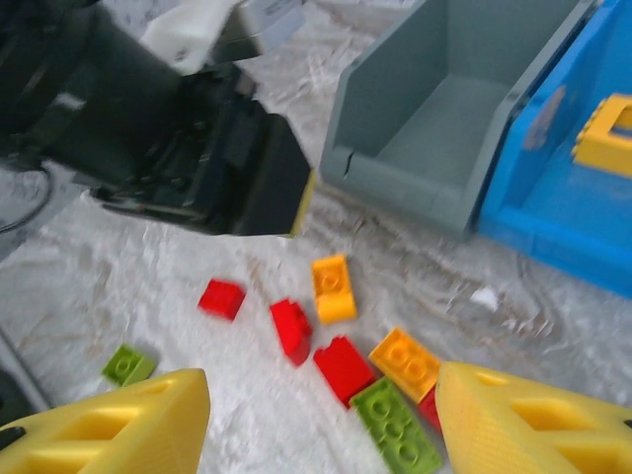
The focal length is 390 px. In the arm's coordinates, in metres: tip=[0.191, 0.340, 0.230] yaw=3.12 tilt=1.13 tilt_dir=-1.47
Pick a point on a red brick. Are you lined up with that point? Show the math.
Red brick: pixel (221, 298)
Going straight down, the gripper lands: below the picture
Offset right in the picture ≈ -0.142 m
Offset up in the picture ≈ 0.148 m
Picture right, in the arm's axes = (cos(yaw), sin(yaw)) = (cos(3.12), sin(3.12)) = (-1.000, 0.022)
Picture up, in the arm's axes = (-sin(yaw), cos(yaw)) = (-0.022, -1.000)
Move = offset right × picture right + offset up × picture up = -0.142 × (-1.000, 0.022) + 0.148 × (-0.022, -1.000) = (0.139, -0.151) m
Target = tip + move = (0.191, 0.340) + (0.139, -0.151) = (0.330, 0.189) m
Length of the move = √(0.139² + (-0.151)²) = 0.205 m
Lined up (within 0.02 m)? 0.205 ≥ 0.02, so no
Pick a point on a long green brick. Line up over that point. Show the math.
Long green brick: pixel (395, 430)
Going straight down, the gripper lands: below the picture
Offset right in the picture ≈ -0.001 m
Offset up in the picture ≈ 0.029 m
Picture right, in the arm's axes = (cos(yaw), sin(yaw)) = (cos(3.12), sin(3.12)) = (-1.000, 0.022)
Picture up, in the arm's axes = (-sin(yaw), cos(yaw)) = (-0.022, -1.000)
Move = offset right × picture right + offset up × picture up = -0.001 × (-1.000, 0.022) + 0.029 × (-0.022, -1.000) = (0.000, -0.029) m
Target = tip + move = (0.191, 0.340) + (0.000, -0.029) = (0.191, 0.311) m
Length of the move = √(0.000² + (-0.029)²) = 0.029 m
Lined up before moving (within 0.02 m)? 0.029 ≥ 0.02, so no
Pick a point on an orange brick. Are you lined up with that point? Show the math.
Orange brick: pixel (334, 286)
Going straight down, the gripper lands: below the picture
Offset right in the picture ≈ -0.037 m
Offset up in the picture ≈ 0.143 m
Picture right, in the arm's axes = (cos(yaw), sin(yaw)) = (cos(3.12), sin(3.12)) = (-1.000, 0.022)
Picture up, in the arm's axes = (-sin(yaw), cos(yaw)) = (-0.022, -1.000)
Move = offset right × picture right + offset up × picture up = -0.037 × (-1.000, 0.022) + 0.143 × (-0.022, -1.000) = (0.034, -0.144) m
Target = tip + move = (0.191, 0.340) + (0.034, -0.144) = (0.225, 0.196) m
Length of the move = √(0.034² + (-0.144)²) = 0.148 m
Lined up (within 0.02 m)? 0.148 ≥ 0.02, so no
